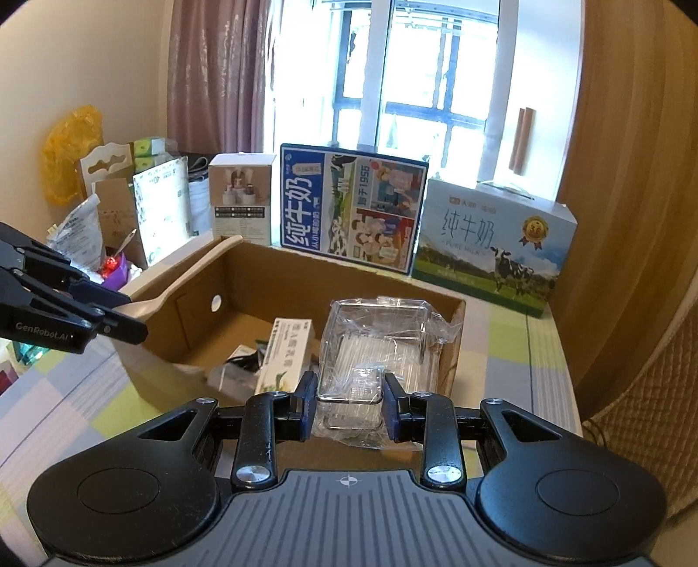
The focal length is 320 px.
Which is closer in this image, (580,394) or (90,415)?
(90,415)

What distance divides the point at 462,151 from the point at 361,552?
3214 millimetres

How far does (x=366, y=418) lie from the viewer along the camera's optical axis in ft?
0.44

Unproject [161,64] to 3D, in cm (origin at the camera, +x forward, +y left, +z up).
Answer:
(137.2, 116.2, 146.0)

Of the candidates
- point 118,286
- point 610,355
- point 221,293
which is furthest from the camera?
point 118,286

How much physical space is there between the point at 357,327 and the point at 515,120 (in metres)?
1.07

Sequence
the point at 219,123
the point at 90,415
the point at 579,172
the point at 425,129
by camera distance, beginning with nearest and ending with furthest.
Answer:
the point at 90,415, the point at 579,172, the point at 219,123, the point at 425,129

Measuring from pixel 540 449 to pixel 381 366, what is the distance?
0.09m

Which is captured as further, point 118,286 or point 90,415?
point 118,286

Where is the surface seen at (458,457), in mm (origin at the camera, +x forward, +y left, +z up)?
(62, -24, -34)

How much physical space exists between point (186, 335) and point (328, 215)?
34.6 centimetres

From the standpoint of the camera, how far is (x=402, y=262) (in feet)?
2.02

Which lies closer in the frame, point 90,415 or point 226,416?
point 226,416

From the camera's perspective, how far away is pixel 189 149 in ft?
5.32

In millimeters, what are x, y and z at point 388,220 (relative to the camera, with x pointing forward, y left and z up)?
(577, -72, 144)

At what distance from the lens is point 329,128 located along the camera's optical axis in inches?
112.57

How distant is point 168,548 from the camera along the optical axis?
0.03 meters

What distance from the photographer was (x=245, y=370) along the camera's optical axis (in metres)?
0.32

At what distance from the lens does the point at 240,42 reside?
1.15 metres

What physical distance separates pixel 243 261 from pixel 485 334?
38.7 centimetres

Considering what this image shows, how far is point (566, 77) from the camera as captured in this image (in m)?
0.47

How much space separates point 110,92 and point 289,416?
2.03 metres

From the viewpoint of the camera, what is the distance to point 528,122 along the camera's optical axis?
739 millimetres
